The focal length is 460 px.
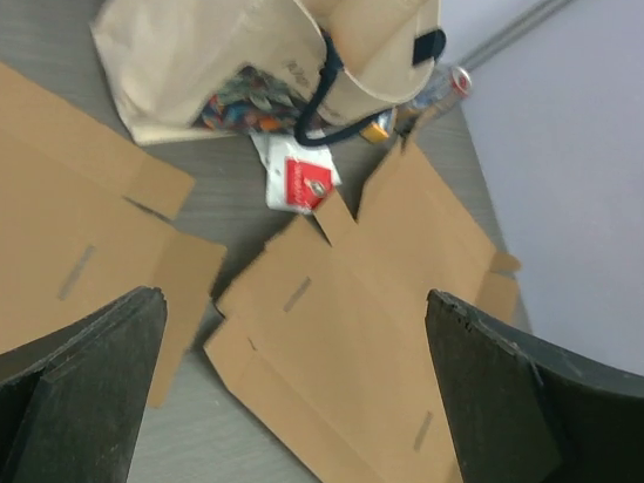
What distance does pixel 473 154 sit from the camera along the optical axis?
0.915 meters

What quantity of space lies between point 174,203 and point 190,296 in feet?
0.341

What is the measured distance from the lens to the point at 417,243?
72.9 cm

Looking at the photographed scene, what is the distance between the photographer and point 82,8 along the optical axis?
1.654ft

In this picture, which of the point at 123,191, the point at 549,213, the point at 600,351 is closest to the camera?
the point at 123,191

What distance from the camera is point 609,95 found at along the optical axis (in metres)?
0.792

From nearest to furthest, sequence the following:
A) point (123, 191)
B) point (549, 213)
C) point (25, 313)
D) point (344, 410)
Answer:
point (25, 313) < point (123, 191) < point (344, 410) < point (549, 213)

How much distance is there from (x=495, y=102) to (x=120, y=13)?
74.7 cm

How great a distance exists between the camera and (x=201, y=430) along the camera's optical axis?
1.467 feet

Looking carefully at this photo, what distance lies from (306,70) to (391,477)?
47.8 centimetres

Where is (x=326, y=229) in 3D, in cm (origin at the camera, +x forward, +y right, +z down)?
(62.2, 0.6, -1.7)

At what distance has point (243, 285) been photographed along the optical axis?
523 mm

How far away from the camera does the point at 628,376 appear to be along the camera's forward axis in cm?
7.6

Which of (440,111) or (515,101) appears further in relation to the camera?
(515,101)

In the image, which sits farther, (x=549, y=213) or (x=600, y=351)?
(x=549, y=213)

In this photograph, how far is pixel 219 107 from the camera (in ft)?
1.640

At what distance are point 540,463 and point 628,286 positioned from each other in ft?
2.784

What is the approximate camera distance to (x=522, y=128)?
910 mm

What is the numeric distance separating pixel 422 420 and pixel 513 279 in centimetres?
33.1

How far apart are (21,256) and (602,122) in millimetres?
879

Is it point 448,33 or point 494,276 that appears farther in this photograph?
point 448,33

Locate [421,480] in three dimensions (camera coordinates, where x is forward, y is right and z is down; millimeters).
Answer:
(591, 127, 304)

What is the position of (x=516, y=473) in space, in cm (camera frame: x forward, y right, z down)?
(8.7, 3.6, 4.3)
